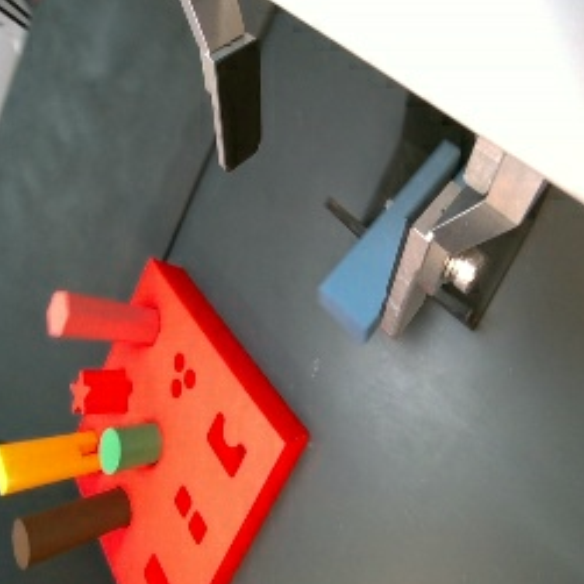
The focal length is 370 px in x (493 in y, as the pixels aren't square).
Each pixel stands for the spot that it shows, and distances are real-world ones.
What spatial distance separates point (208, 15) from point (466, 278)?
24.1 cm

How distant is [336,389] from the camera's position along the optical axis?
1.126ft

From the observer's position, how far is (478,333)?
11.45 inches

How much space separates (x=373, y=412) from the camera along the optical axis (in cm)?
32.4

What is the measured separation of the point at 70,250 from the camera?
0.439m

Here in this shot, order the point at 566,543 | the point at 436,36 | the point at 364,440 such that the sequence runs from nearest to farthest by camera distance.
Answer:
1. the point at 436,36
2. the point at 566,543
3. the point at 364,440

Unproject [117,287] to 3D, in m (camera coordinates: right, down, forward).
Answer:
(-0.225, -0.004, 0.464)

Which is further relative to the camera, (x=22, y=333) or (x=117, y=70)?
(x=22, y=333)

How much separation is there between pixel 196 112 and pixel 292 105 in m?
0.117

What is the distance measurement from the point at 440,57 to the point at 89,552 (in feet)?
1.779

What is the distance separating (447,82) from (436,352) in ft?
0.857

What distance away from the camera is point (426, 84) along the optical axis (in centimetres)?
7.2

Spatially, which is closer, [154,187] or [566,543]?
[566,543]

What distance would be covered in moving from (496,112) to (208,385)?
32.6cm

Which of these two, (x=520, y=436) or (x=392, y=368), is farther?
(x=392, y=368)

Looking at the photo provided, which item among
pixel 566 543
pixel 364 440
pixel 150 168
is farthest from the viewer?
pixel 150 168

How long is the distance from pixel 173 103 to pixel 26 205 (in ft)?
0.635

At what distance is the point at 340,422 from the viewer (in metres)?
0.338

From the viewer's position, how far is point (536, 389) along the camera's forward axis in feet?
0.881

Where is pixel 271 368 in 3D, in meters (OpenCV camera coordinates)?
(-0.022, 0.060, 0.380)

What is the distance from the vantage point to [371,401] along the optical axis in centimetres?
32.6

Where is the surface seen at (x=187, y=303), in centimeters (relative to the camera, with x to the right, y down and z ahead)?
(-11.2, 0.9, 39.0)

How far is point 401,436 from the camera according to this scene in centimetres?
31.1
